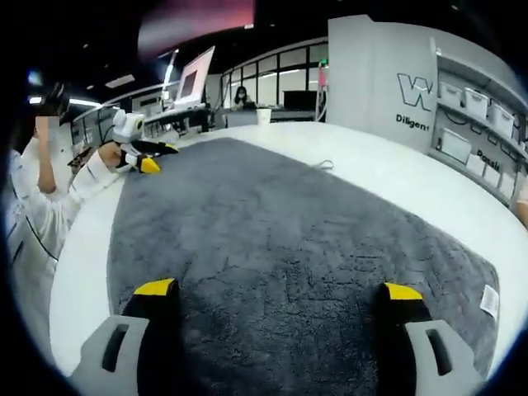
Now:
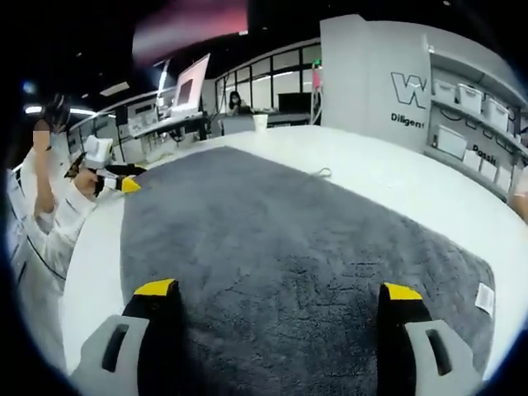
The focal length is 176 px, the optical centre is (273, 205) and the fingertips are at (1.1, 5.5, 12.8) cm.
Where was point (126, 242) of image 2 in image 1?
[118, 226]
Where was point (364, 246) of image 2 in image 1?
[363, 239]
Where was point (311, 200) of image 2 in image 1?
[310, 190]
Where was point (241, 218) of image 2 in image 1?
[234, 205]
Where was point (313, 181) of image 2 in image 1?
[313, 173]
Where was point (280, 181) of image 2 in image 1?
[280, 171]
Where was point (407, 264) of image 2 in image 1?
[410, 259]
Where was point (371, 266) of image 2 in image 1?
[372, 260]
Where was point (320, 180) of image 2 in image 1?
[321, 172]
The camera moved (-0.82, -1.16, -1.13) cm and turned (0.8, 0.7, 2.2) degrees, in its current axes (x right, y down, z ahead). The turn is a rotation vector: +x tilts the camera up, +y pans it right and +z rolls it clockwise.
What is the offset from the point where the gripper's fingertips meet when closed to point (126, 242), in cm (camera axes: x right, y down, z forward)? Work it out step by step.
Same point in image 1: (118, 226)
Lens distortion: too large to triangulate
Depth ≈ 17.0 cm
Right of the camera ≈ -19.8 cm
Down from the camera ≈ 5.0 cm
Offset = (right, down, depth) - fingertips = (-19.8, 5.0, 17.0) - (1.1, 5.5, 12.8) = (-20.9, -0.5, 4.2) cm
Is that point where the fingertips would close? no
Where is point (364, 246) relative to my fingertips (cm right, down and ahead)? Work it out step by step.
Same point in image 1: (363, 239)
Lens distortion: too large to triangulate
Depth ≈ 16.4 cm
Right of the camera ≈ 9.6 cm
Down from the camera ≈ 4.3 cm
Offset = (right, down, depth) - fingertips = (9.6, 4.3, 16.4) - (1.1, 5.5, 12.8) = (8.5, -1.2, 3.6) cm
Is that point where the fingertips would close? no
